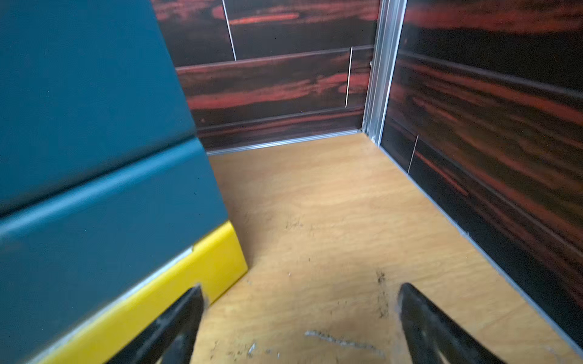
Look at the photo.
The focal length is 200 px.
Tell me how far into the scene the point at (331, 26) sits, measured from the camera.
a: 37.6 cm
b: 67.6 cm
a: 37.6 cm
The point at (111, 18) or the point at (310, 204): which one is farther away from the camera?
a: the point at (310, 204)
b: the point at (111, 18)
a: the point at (310, 204)
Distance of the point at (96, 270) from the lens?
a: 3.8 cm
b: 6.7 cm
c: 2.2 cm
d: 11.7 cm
d: 11.7 cm
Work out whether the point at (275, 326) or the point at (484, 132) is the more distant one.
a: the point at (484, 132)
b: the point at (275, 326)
a: the point at (484, 132)
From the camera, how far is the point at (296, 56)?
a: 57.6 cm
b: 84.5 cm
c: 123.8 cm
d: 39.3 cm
d: 39.3 cm
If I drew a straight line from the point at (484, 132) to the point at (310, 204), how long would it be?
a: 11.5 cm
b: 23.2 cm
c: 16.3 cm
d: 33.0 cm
b: 23.2 cm
